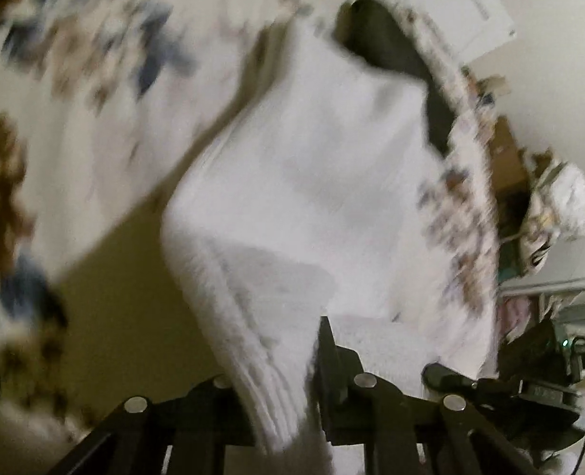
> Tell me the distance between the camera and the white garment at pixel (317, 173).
276 mm.
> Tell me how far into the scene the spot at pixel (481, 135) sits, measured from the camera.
983 mm.
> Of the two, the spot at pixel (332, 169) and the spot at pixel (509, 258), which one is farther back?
The spot at pixel (509, 258).
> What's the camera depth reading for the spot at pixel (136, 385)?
180 mm.
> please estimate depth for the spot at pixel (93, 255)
177 mm.
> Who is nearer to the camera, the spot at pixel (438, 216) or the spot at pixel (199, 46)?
The spot at pixel (199, 46).
